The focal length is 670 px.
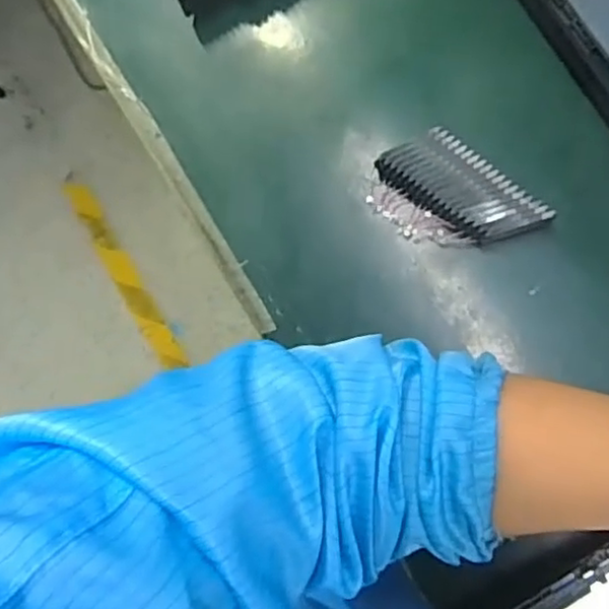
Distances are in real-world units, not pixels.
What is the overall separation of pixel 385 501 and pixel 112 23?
0.327m

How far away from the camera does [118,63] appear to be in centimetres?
42.1

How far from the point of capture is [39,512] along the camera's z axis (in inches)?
8.25

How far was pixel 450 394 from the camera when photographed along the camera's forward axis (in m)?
0.274

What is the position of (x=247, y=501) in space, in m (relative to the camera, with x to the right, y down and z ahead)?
(-0.019, 0.073, 0.244)

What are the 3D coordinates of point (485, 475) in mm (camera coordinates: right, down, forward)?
(76, 71, 265)

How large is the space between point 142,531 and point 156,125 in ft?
0.865

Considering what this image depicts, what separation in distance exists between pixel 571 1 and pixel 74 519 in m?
0.331

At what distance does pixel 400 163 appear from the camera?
1.162 ft

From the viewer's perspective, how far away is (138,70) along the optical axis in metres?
0.419

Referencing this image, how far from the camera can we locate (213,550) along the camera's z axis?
234mm

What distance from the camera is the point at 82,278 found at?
1.261 metres

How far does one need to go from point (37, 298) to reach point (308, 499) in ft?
3.709

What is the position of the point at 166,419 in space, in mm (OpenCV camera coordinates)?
(-49, 43, 251)

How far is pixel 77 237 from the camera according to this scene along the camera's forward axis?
4.203 ft

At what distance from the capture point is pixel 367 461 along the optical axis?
265 mm

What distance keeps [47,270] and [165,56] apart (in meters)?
0.962

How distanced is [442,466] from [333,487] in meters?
0.045
